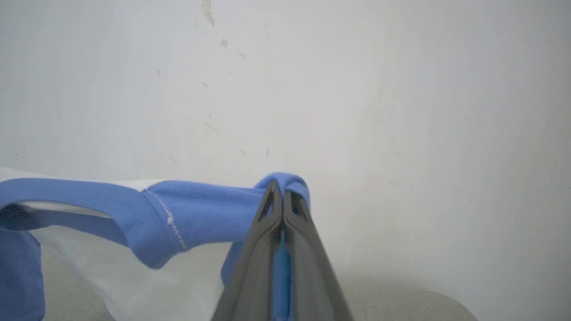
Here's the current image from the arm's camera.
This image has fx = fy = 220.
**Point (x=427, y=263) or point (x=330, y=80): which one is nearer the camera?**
Point (x=330, y=80)

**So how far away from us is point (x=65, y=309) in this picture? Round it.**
0.39 m

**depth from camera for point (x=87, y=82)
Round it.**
0.59 m

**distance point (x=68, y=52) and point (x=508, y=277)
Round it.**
1.30 m

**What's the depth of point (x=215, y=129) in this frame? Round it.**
0.55 m

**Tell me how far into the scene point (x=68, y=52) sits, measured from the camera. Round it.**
0.58 m

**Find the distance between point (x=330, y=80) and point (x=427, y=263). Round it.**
0.52 m

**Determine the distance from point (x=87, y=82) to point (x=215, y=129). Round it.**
0.40 m

